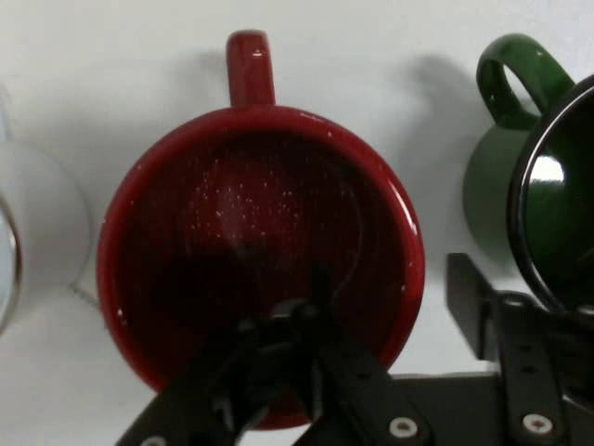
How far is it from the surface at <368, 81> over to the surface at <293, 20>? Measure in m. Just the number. 0.042
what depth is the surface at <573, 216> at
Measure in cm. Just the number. 25.9
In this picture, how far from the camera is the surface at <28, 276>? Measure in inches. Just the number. 7.5
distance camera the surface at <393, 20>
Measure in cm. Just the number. 24.7
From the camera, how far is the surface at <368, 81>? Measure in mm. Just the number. 251
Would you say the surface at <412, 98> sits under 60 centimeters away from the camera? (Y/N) Y
